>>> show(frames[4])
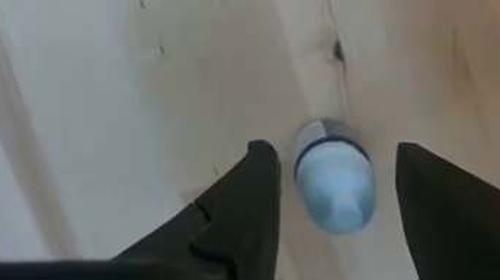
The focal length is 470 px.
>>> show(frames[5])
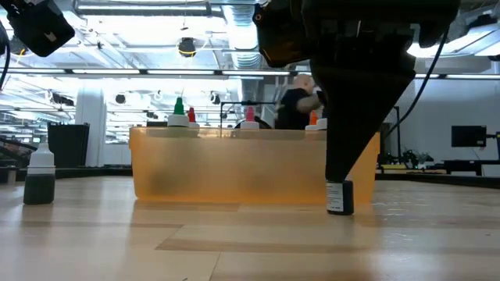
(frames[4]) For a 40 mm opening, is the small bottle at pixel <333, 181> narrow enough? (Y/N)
Y
